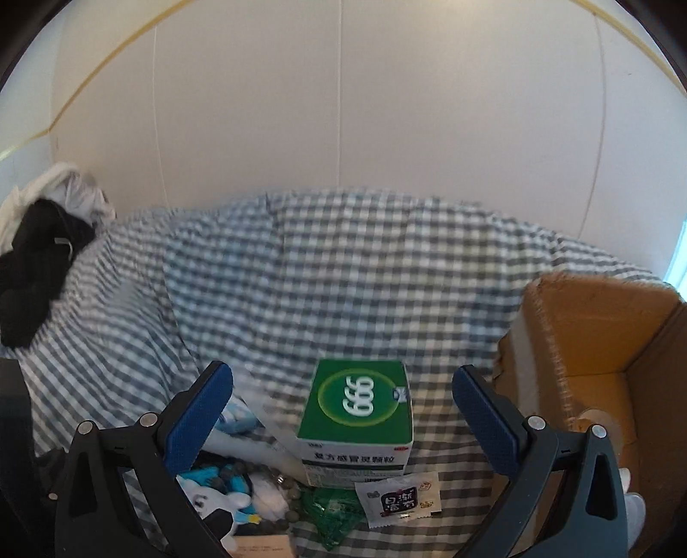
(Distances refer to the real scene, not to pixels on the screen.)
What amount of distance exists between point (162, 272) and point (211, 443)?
10.78 inches

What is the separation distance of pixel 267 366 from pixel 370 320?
13.1cm

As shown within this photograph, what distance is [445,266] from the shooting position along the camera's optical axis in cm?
28.3

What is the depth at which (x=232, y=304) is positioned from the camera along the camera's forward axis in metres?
0.33

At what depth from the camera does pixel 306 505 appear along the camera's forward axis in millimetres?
164

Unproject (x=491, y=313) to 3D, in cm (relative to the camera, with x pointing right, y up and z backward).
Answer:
(16.8, -3.0, -26.6)

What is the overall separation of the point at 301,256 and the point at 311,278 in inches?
1.19

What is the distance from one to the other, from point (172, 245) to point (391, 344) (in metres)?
0.33

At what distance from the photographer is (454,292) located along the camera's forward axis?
0.28 meters

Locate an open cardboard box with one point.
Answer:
(601, 344)

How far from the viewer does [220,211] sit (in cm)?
35.7

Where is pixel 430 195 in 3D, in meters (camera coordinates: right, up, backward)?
(0.124, 0.131, -0.345)

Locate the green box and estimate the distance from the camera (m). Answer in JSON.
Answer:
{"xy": [361, 408], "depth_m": 0.172}

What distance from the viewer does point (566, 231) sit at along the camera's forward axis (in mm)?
300

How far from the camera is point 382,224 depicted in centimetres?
30.2

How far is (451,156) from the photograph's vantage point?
12.00 inches

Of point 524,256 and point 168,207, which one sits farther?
point 168,207

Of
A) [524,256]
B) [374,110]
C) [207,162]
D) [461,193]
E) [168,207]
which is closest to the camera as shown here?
[524,256]

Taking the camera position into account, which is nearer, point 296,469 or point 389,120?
point 296,469

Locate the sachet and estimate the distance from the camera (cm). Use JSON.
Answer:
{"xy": [399, 498], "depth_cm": 15.4}
